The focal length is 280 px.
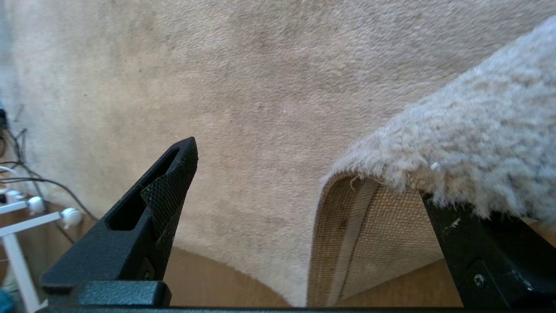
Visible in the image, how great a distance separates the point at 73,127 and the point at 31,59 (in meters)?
0.24

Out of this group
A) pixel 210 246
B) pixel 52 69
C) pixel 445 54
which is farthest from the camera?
pixel 52 69

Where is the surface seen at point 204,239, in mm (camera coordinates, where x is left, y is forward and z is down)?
(144, 549, 151)

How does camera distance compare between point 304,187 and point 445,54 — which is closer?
point 445,54

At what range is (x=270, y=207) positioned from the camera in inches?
17.61

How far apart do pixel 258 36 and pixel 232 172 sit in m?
0.22

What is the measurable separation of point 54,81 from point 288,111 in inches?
27.91

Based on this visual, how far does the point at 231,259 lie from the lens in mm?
519

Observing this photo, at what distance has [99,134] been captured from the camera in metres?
0.67

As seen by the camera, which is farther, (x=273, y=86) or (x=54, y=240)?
(x=54, y=240)

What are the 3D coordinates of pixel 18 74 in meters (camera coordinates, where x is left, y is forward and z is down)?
(0.774, 0.831, -0.262)

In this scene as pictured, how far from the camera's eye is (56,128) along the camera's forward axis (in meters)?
0.78

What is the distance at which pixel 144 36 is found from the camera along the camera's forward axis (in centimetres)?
52.2

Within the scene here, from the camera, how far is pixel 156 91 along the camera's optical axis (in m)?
0.54

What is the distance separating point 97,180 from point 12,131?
520 mm

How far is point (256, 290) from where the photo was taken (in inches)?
20.20

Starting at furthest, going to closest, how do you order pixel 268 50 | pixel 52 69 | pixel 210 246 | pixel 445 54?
pixel 52 69 → pixel 210 246 → pixel 268 50 → pixel 445 54

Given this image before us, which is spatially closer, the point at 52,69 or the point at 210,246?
the point at 210,246

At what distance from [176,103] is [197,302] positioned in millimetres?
429

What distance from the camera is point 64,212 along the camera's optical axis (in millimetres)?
796

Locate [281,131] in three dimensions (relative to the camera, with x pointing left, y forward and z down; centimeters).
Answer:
(-0.4, 41.0, -4.5)

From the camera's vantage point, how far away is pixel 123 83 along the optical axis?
1.915ft

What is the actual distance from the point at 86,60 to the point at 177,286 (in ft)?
1.84
